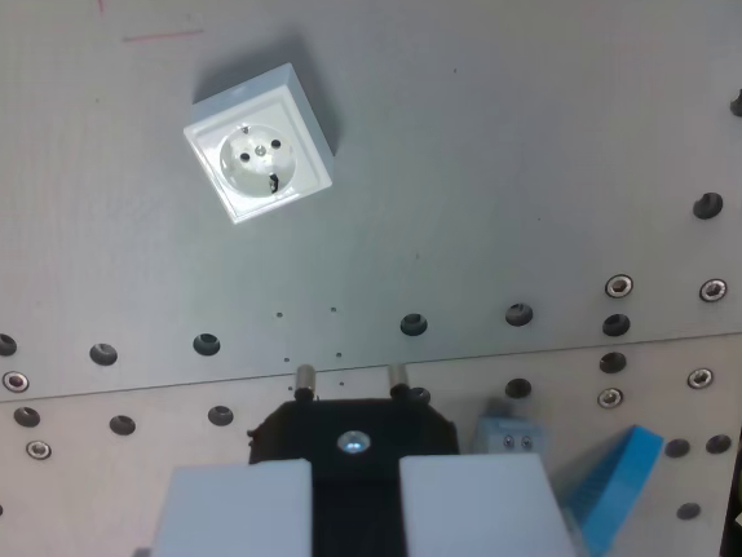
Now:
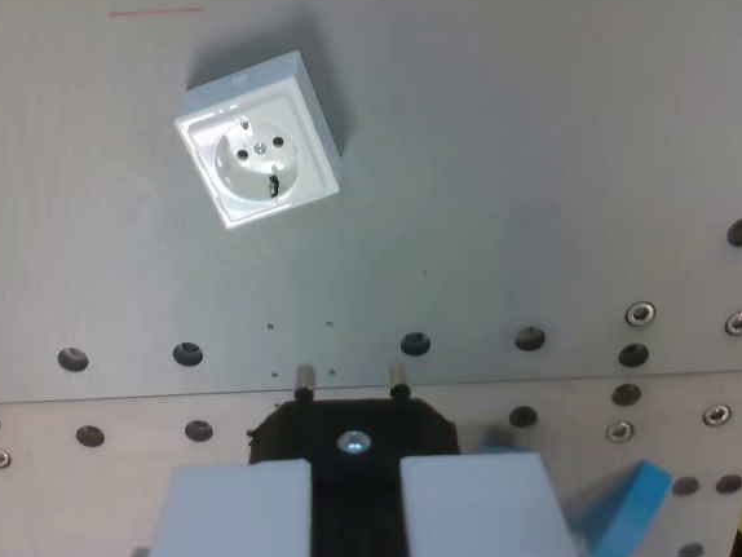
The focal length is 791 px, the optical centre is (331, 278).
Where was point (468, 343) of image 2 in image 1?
[462, 321]
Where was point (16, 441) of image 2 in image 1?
[55, 433]
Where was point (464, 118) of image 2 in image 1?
[443, 114]
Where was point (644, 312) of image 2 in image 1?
[622, 284]
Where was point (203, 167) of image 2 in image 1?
[210, 170]
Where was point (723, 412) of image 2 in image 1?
[706, 376]
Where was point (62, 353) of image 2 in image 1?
[93, 349]
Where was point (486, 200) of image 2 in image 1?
[469, 188]
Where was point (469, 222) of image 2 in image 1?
[455, 209]
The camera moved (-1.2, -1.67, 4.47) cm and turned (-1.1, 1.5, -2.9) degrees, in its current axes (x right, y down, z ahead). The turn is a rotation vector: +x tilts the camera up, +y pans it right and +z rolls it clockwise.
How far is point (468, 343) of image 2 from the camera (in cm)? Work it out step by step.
Match in image 1: (462, 321)
Lens distortion: small
Corrected for the turn = (462, 321) rotated by (1.1, -1.5, 2.9) degrees = (439, 312)
Parallax in y = 312 - 343 = -31 px
Pixels from centre = 312 - 278 = 34 px
Depth = (focal length * move down - pixels from centre * move ahead) / parallax = (791 * (-1.67) - 34 * 4.47) / (-31) = (-1320.97 - 151.98) / (-31) = -1472.95 / (-31) = 47.5 cm
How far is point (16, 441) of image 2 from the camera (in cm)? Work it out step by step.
Match in image 1: (55, 433)
Lens distortion: small
Corrected for the turn = (55, 433) rotated by (1.1, -1.5, 2.9) degrees = (25, 404)
Parallax in y = 404 - 441 = -37 px
Pixels from centre = 404 - 278 = 126 px
Depth = (focal length * move down - pixels from centre * move ahead) / parallax = (791 * (-1.67) - 126 * 4.47) / (-37) = (-1320.97 - 563.22) / (-37) = -1884.19 / (-37) = 50.9 cm
